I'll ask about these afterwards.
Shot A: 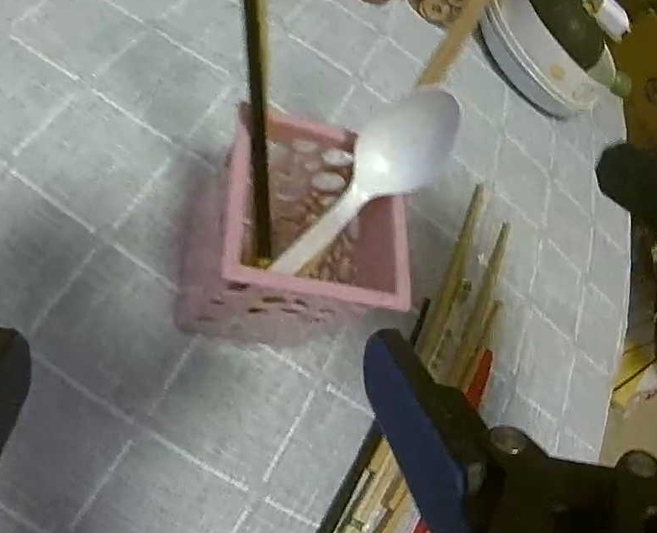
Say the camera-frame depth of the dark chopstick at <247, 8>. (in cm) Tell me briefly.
The dark chopstick at <247, 8> sits about 16.0 cm away.
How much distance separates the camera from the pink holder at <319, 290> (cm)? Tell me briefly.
18.7 cm or so.
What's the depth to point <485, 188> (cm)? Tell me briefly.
Close to 41.5 cm.
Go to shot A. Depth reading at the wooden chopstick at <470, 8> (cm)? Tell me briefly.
Looks like 19.2 cm.
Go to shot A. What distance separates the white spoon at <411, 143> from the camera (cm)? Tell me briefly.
The white spoon at <411, 143> sits about 20.4 cm away.
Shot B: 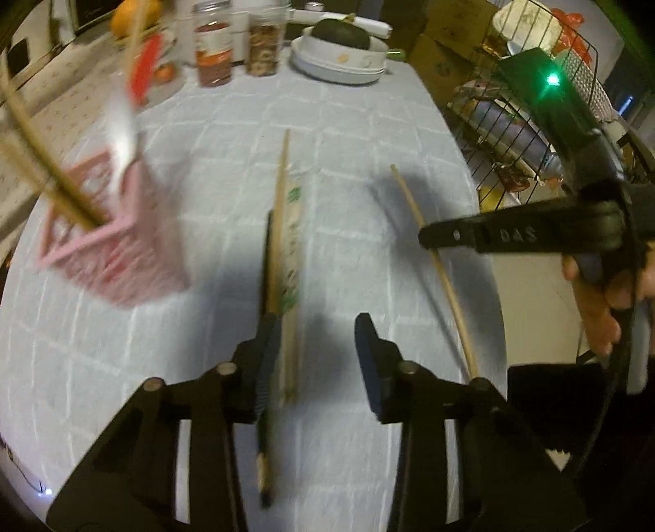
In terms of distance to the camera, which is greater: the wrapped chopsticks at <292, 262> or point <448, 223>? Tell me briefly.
Farther: the wrapped chopsticks at <292, 262>
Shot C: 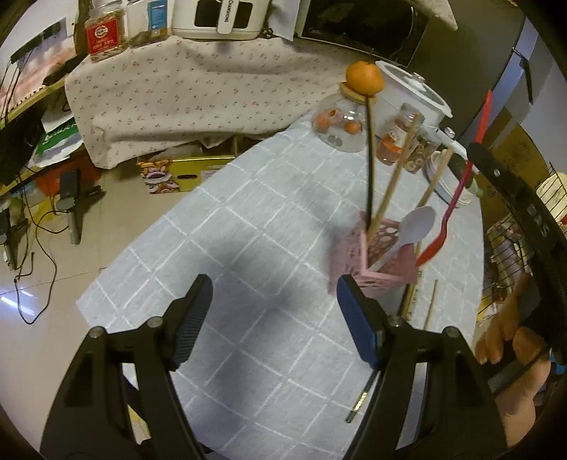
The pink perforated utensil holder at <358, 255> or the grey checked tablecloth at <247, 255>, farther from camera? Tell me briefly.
The grey checked tablecloth, it's more distant.
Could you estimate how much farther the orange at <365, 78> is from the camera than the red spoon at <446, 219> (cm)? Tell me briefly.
Roughly 16.7 cm farther from the camera.
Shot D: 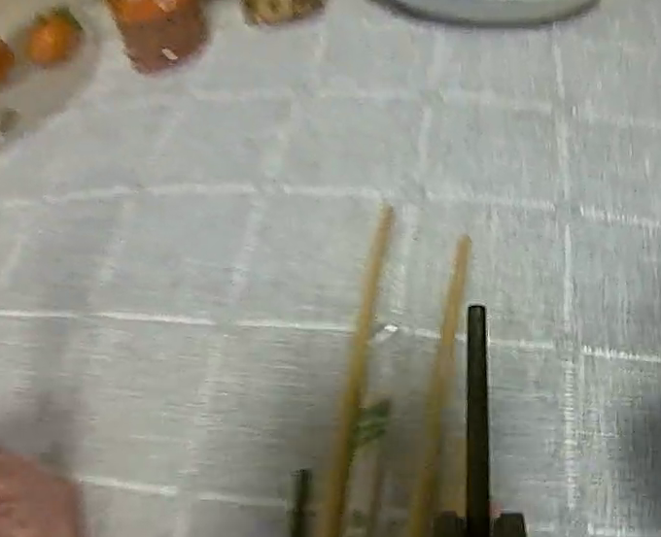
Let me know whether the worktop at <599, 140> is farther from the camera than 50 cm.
No
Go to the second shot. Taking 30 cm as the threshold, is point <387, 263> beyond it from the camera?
No
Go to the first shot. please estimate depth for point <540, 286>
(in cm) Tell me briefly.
About 41.1 cm.
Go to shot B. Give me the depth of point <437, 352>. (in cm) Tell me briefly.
About 19.0 cm from the camera.
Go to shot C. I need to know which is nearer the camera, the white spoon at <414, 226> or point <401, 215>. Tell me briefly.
the white spoon at <414, 226>
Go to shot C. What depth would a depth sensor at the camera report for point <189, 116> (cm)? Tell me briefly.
The depth is 48.4 cm.
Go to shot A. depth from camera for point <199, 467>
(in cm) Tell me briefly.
Depth: 24.0 cm.
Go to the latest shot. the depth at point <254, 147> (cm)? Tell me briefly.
The camera is 30.7 cm from point <254, 147>.
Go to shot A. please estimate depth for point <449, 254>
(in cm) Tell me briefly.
Close to 36.9 cm.
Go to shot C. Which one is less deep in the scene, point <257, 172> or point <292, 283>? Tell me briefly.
Point <292, 283> is closer.
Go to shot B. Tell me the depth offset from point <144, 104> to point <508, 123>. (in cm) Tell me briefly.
Point <508, 123> is farther by 6.9 cm.
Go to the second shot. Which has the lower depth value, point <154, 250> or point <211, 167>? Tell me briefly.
Pretty sure it's point <154, 250>.
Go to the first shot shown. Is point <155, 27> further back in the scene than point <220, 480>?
Yes
